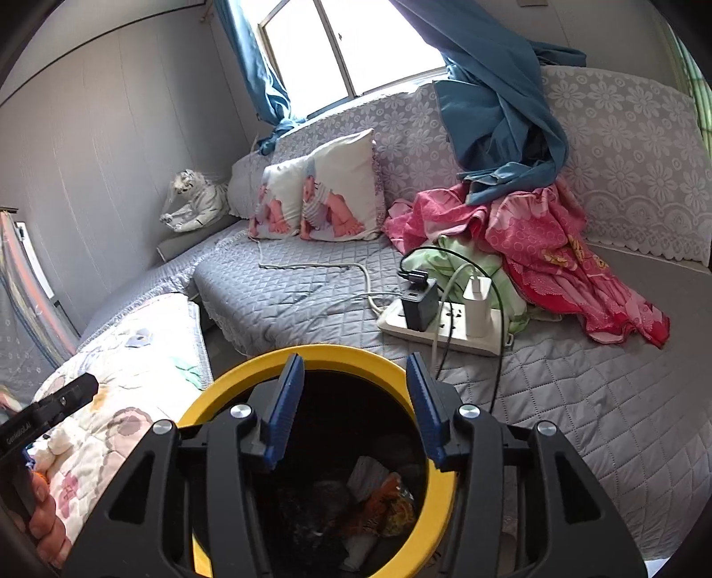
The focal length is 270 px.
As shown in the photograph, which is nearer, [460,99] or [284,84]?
[460,99]

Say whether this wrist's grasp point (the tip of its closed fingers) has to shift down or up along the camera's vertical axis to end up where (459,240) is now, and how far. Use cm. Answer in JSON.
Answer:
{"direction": "up", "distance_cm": 12.3}

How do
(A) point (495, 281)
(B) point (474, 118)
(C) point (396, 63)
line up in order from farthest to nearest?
(C) point (396, 63), (B) point (474, 118), (A) point (495, 281)

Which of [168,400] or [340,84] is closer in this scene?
[168,400]

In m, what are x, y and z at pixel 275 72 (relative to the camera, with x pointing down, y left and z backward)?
(-1.676, 0.626, -1.554)

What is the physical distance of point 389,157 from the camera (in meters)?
0.863

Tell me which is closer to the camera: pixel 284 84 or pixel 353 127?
pixel 353 127

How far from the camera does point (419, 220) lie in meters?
0.592

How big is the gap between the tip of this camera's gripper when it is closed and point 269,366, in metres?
0.190

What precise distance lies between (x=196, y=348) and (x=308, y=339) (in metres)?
0.231

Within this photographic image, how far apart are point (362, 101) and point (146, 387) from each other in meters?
1.173

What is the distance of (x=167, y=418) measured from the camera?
257mm

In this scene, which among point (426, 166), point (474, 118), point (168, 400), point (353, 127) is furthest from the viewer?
point (353, 127)

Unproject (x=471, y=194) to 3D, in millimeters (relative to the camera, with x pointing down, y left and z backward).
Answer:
(-183, -223, -475)

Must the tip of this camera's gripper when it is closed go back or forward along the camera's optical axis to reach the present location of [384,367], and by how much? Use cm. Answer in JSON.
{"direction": "forward", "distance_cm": 11.3}

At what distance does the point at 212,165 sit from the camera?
2.057m

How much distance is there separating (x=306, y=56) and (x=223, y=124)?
43.47 inches

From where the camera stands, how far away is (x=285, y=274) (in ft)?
2.525

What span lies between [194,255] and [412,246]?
4.770ft

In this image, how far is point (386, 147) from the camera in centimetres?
86.2

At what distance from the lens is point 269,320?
59.4cm

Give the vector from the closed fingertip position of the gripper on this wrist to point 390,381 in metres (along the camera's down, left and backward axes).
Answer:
(0.045, -0.029, -0.102)

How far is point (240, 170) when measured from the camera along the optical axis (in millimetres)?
1847

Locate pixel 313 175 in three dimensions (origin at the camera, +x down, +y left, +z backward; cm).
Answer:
(-42.5, 16.1, -95.6)

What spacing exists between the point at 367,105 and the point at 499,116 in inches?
23.58

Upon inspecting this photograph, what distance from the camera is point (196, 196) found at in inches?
72.24

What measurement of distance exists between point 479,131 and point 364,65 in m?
1.186
